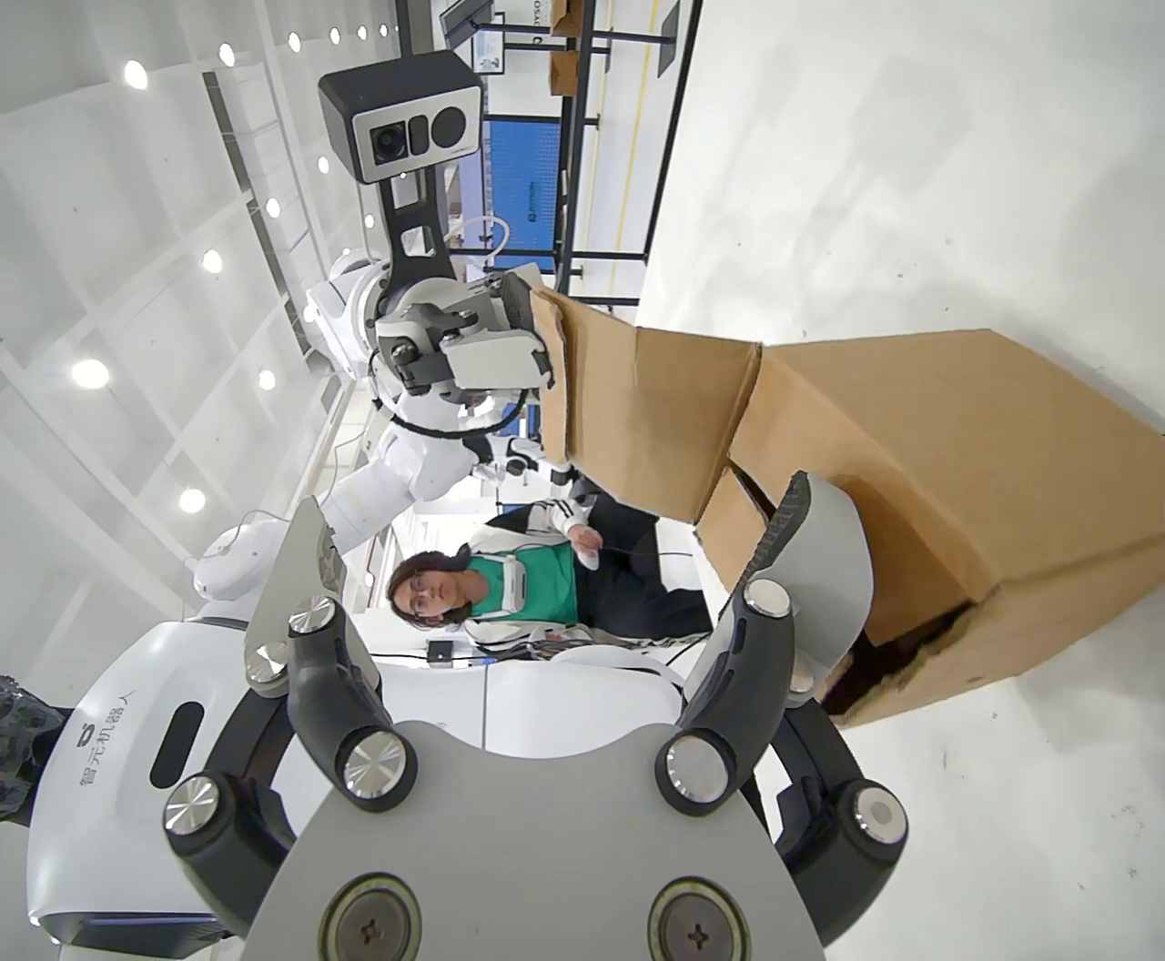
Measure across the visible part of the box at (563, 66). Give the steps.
Actual size ≈ 9.6 cm
Endpoints: (562, 95), (564, 50)
Size in pixels = √((564 - 562)² + (95 - 50)²) = 45 px
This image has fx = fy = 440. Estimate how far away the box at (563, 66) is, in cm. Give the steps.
Depth = focal length · actual size / size in pixels = 440 · 9.6 / 45 = 93.9 cm
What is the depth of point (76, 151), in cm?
248.3
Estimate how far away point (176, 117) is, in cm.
305.5
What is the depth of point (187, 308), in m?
3.379
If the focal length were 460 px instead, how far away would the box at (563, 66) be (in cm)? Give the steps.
Depth = focal length · actual size / size in pixels = 460 · 9.6 / 45 = 98.1 cm
